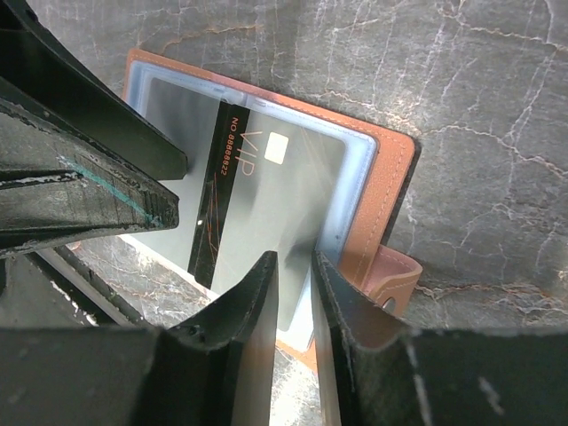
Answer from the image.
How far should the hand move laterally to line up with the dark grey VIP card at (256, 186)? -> Left: 1.6 centimetres
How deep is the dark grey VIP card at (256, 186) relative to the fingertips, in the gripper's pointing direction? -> 2.8 centimetres
